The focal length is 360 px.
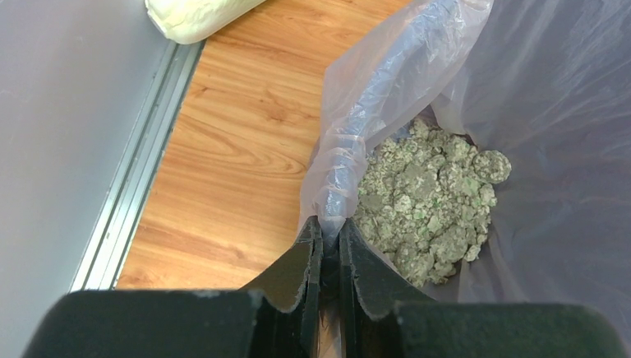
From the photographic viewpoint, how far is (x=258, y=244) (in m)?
0.410

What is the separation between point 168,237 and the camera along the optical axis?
1.319 feet

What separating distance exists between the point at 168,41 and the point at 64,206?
238 millimetres

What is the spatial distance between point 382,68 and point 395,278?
3.03 inches

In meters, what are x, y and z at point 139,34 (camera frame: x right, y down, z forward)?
(-0.195, -0.160, 0.405)

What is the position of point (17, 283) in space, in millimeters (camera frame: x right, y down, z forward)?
(-268, 94, 331)

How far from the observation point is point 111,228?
0.432m

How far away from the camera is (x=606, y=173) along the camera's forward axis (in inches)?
10.21

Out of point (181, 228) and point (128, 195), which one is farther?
point (128, 195)

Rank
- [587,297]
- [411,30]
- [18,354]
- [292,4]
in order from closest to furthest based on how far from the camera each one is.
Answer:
1. [411,30]
2. [587,297]
3. [18,354]
4. [292,4]

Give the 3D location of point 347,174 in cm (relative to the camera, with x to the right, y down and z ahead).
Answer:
(1.2, -0.1, 12.6)

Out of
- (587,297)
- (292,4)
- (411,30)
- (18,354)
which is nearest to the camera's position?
(411,30)

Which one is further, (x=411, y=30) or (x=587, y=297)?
(x=587, y=297)

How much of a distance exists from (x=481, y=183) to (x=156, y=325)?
39.2 cm

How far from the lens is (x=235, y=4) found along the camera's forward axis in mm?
412

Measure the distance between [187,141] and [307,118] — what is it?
144mm

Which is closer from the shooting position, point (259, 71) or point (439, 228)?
point (439, 228)

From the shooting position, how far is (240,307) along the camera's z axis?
0.034 metres

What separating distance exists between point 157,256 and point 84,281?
0.334 feet

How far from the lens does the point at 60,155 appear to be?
13.29 inches

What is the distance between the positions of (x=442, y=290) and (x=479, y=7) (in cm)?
30.8

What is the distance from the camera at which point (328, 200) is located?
0.124 meters

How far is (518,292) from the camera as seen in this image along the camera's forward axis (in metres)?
0.317
